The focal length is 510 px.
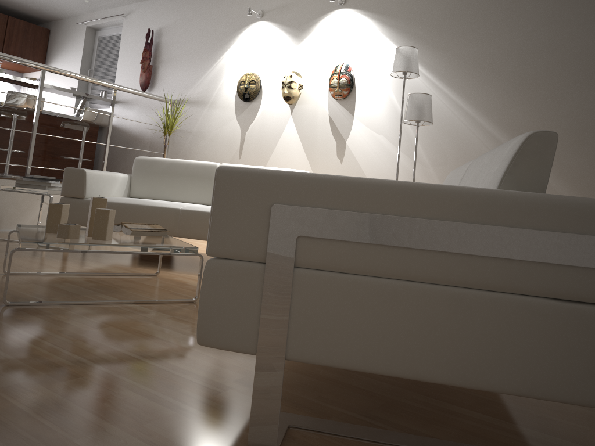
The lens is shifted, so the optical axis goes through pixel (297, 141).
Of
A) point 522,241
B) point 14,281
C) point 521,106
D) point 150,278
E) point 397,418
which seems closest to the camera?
point 522,241

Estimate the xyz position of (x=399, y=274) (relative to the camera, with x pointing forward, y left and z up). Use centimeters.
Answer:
(104, -21, -27)

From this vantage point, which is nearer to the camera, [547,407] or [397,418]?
[397,418]

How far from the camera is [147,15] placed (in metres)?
6.36

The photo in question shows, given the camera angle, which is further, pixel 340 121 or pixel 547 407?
pixel 340 121

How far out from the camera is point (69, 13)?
7204mm

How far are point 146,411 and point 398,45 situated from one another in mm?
3664

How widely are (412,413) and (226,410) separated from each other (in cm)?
48

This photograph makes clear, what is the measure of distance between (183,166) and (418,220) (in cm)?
326

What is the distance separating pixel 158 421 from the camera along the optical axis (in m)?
1.13

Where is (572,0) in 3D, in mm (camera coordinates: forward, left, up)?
(3593, -1939, 999)

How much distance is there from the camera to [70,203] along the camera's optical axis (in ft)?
11.4

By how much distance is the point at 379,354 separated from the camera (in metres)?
1.02

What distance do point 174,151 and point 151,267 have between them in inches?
105

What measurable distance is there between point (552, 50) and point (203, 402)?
339cm

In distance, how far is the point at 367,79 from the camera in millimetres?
4442

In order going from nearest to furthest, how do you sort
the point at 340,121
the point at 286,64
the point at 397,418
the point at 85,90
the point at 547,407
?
1. the point at 397,418
2. the point at 547,407
3. the point at 340,121
4. the point at 286,64
5. the point at 85,90

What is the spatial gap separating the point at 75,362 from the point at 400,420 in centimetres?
91

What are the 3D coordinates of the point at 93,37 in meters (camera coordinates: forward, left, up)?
(7.23, 2.90, 1.48)

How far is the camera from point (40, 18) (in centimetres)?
757

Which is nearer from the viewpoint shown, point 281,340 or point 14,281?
point 281,340

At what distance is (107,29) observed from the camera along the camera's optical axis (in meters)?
7.10

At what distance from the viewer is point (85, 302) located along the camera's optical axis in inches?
82.9
